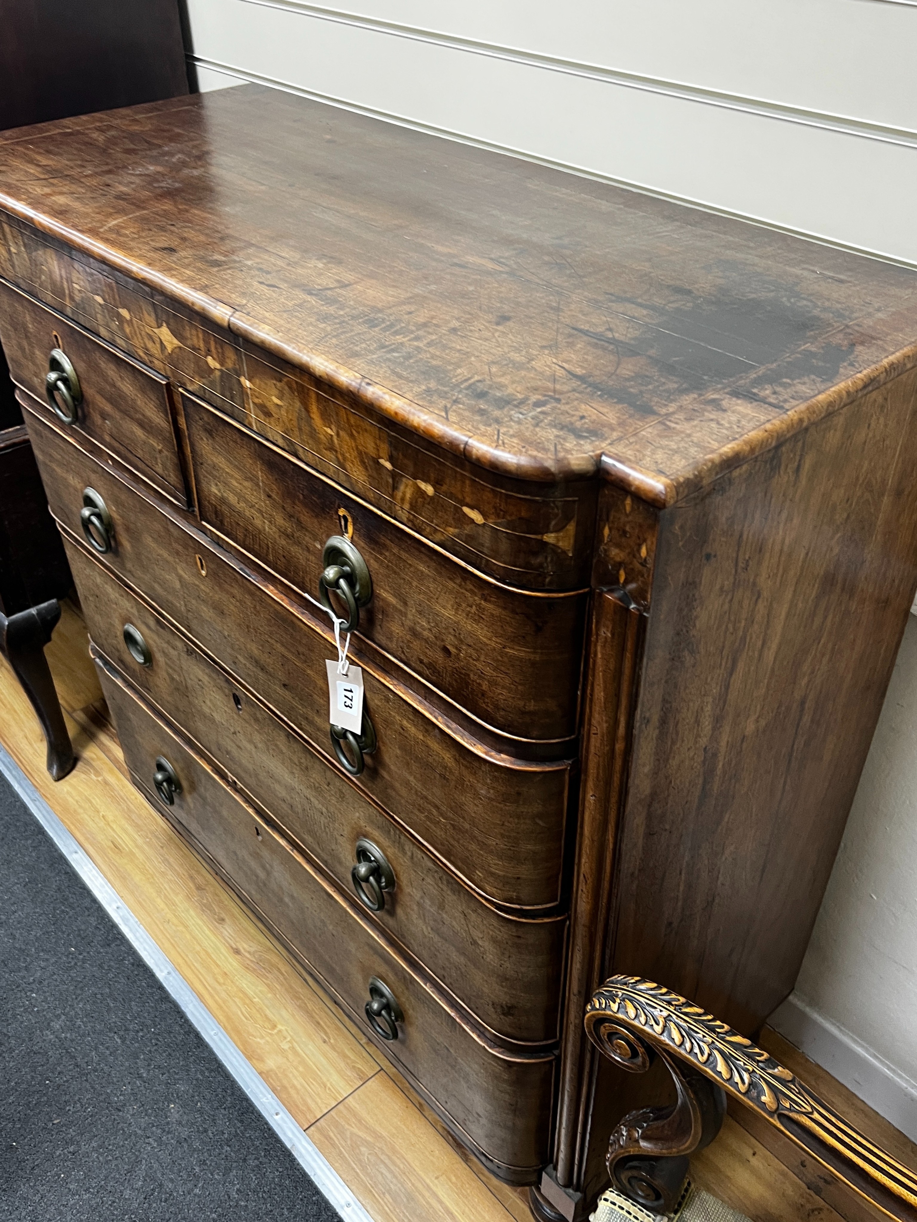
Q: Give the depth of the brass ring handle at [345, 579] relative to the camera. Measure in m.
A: 1.20 meters
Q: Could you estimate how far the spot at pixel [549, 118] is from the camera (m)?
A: 1.49 meters
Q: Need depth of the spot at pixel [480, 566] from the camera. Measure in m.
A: 1.08 meters
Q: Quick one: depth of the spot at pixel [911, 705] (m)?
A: 1.44 meters
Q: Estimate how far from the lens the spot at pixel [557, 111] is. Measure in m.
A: 1.48 meters
